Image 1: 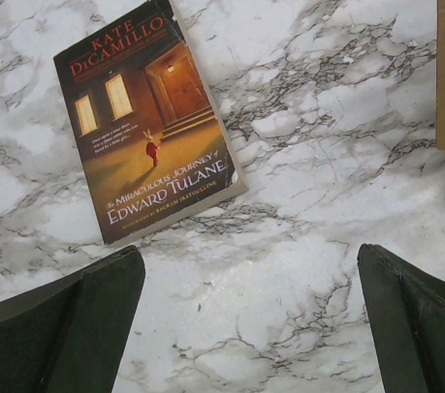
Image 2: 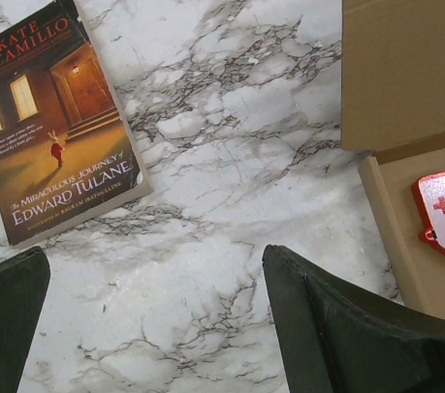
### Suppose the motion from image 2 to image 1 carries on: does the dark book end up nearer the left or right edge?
right

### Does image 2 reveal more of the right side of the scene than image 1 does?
yes

